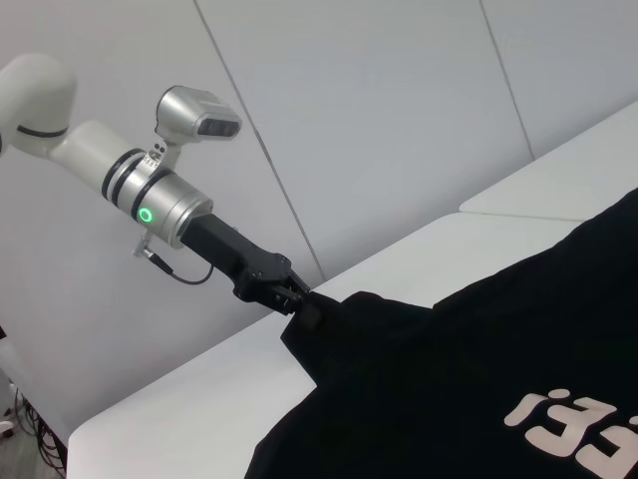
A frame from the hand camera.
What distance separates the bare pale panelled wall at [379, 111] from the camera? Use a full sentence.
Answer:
Relative to the camera, the bare pale panelled wall at [379, 111] sits at a depth of 898 mm.
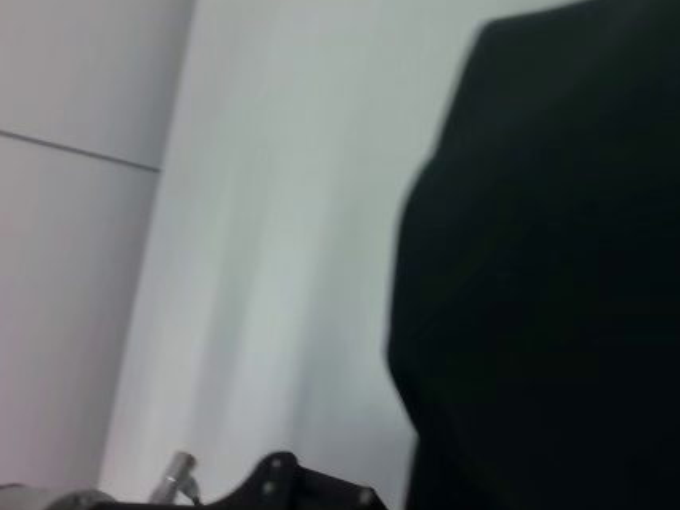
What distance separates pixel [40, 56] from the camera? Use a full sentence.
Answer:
Relative to the camera, pixel [40, 56] sits at a depth of 808 mm.
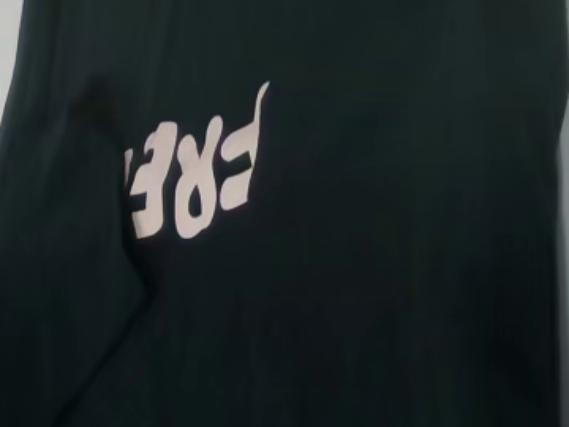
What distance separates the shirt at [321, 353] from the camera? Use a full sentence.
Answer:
Relative to the camera, the shirt at [321, 353] sits at a depth of 296 mm.
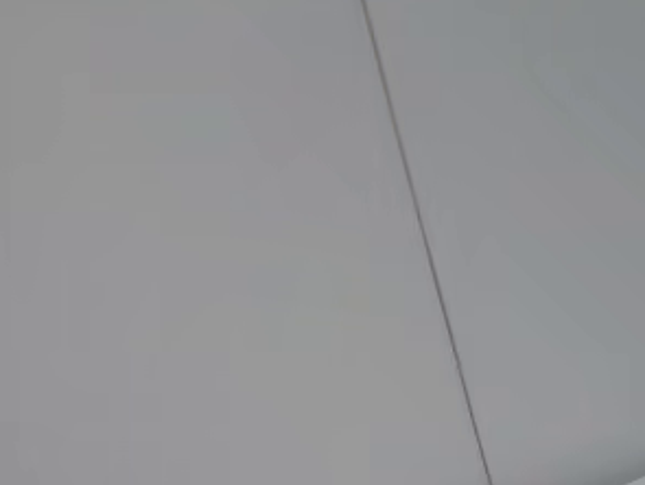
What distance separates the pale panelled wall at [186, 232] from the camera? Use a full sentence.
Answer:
Relative to the camera, the pale panelled wall at [186, 232] sits at a depth of 938 mm.
